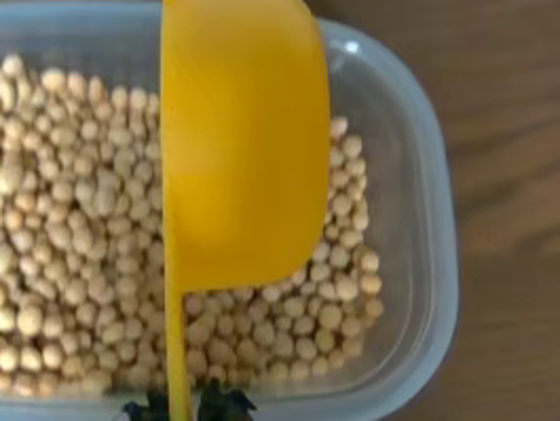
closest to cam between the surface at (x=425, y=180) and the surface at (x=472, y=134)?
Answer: surface at (x=425, y=180)
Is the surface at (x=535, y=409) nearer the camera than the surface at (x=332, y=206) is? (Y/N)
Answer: N
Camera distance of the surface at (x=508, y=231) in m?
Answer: 0.295
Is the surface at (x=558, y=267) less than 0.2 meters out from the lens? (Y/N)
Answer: N
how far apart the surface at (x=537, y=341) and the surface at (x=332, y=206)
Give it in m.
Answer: 0.116
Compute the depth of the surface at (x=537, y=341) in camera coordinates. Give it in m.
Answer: 0.287
